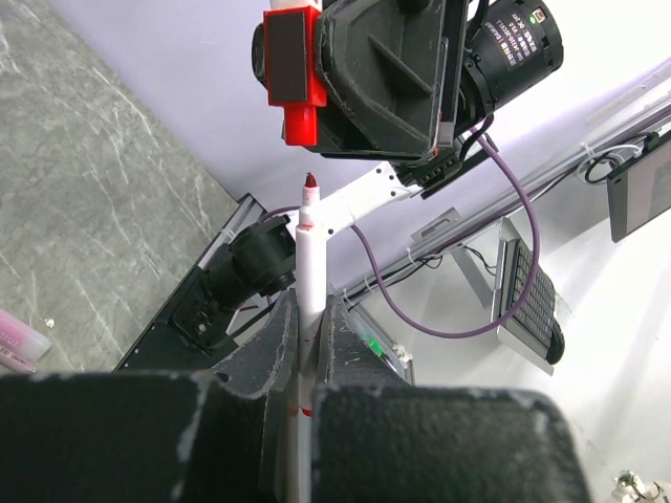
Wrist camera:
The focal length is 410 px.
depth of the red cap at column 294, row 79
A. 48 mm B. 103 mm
B. 103 mm
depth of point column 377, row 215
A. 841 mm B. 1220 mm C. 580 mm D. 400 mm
A. 841 mm
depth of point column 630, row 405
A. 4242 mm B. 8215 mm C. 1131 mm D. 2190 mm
C. 1131 mm
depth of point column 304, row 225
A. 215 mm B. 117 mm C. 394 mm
B. 117 mm
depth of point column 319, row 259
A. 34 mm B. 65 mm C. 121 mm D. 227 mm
C. 121 mm
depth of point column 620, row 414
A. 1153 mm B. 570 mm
A. 1153 mm
